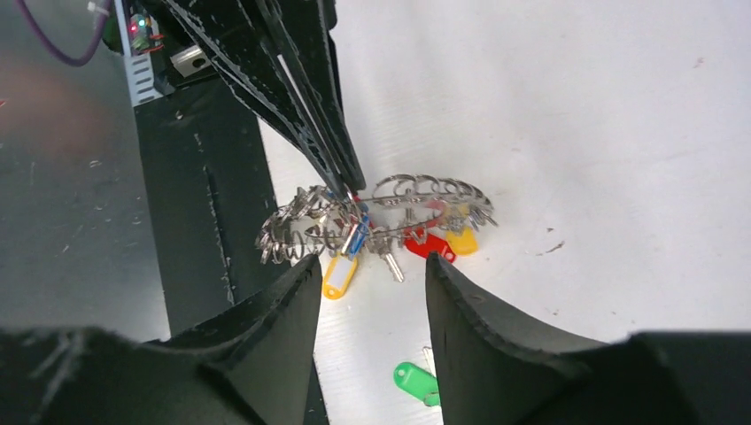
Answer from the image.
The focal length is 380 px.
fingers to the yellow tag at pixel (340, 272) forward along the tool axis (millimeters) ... 100
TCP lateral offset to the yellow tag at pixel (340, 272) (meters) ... left 0.031
